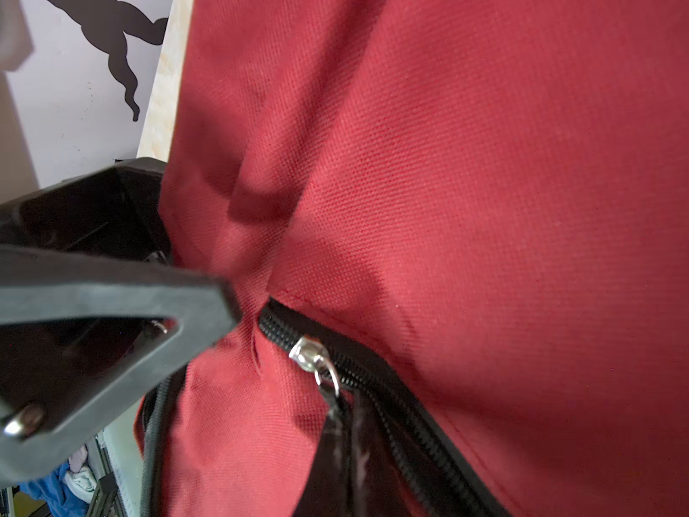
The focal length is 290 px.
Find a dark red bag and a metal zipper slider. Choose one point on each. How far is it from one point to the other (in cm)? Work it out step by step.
Dark red bag: pixel (481, 182), depth ≈ 7.2 cm
Metal zipper slider: pixel (308, 352), depth ≈ 10.0 cm
Offset in the image plane ≈ 6.7 cm
Depth offset = 10.0 - 7.2 = 2.8 cm
Distance = √(offset in the image plane² + depth offset²) = √(6.7² + 2.8²) = 7.3 cm
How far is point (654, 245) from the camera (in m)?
0.060
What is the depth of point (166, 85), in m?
0.389
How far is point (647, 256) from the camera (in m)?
0.061
